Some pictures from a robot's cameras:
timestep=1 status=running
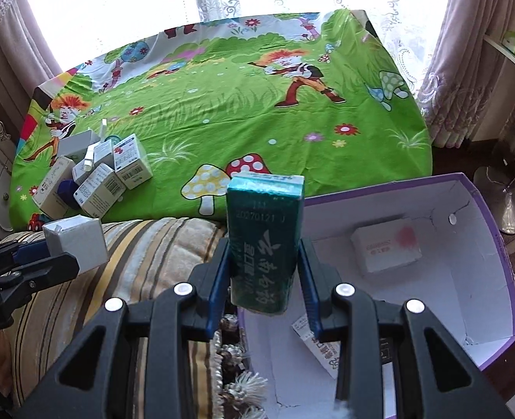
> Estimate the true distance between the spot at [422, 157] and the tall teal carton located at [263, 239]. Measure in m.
0.284m
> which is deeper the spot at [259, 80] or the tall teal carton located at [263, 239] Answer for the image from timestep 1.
The spot at [259, 80]
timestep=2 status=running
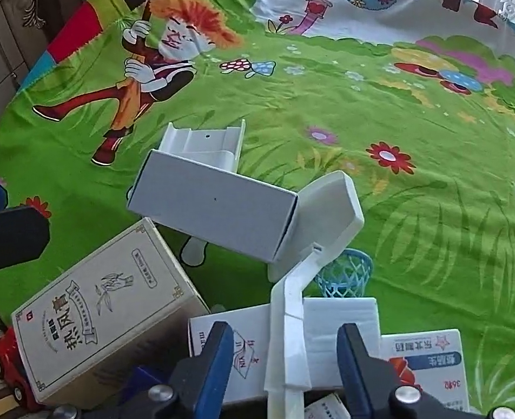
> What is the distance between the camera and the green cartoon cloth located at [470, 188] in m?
0.221m
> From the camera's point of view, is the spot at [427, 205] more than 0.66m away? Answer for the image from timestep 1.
Nope
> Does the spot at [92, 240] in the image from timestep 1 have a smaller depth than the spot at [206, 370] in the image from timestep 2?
Nope
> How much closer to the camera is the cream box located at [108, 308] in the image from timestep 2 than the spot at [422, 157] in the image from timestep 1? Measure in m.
0.129m
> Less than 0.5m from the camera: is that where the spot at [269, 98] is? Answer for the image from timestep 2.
Yep
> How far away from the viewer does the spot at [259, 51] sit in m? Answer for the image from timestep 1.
0.487m
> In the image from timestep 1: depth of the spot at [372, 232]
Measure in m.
0.295m
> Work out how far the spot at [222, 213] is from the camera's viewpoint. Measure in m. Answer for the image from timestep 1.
0.271m
